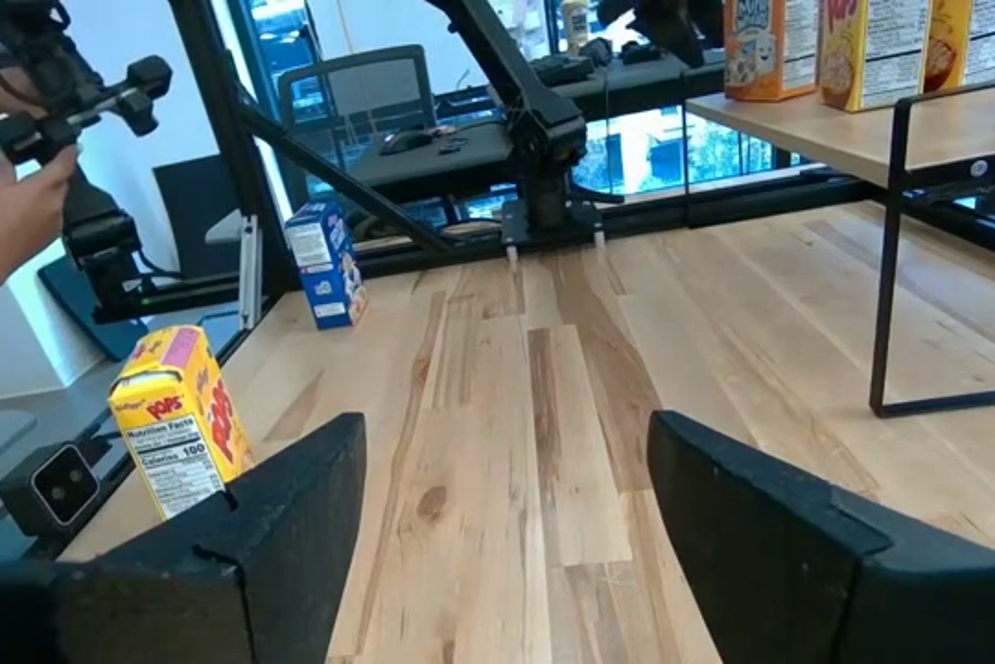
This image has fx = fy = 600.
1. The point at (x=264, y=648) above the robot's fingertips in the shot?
No.
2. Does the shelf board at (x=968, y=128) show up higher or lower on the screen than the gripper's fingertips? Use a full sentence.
In the camera image, the shelf board at (x=968, y=128) appears higher than the gripper's fingertips.
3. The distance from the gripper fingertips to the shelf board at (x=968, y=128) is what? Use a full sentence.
Measured from the fingertips, the shelf board at (x=968, y=128) is 387 mm away.
